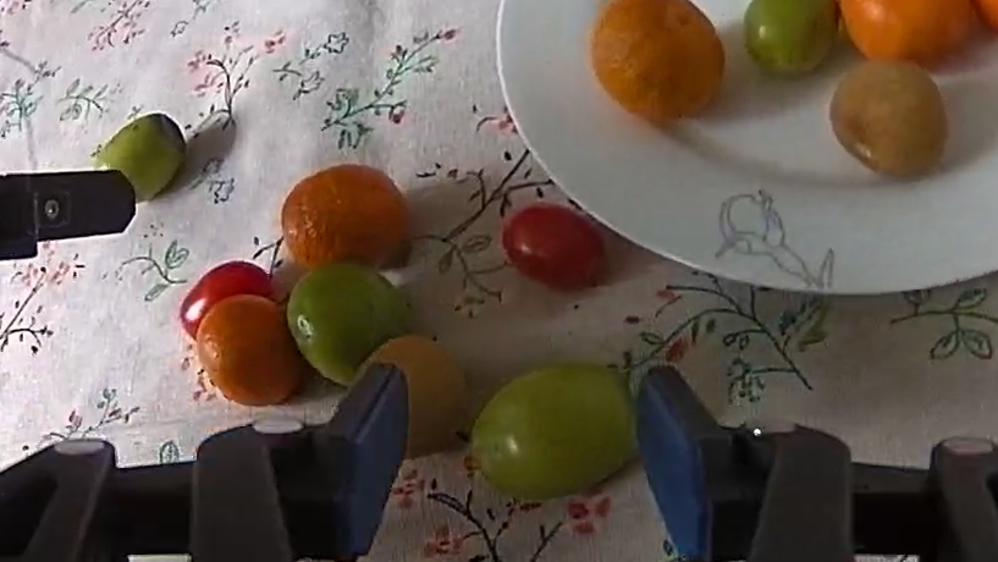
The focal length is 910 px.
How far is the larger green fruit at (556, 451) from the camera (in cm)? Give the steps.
Actual span ≈ 2.7 cm
Opposite edges: (540, 368), (565, 497)
Apparent span = √((565 - 540)² + (497 - 368)²) = 131 px
Depth = focal length × actual span / apparent span = 910 × 2.7 / 131 = 18.8 cm
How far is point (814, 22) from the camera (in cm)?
21.5
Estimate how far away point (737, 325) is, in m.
0.198
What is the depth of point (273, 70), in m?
0.316
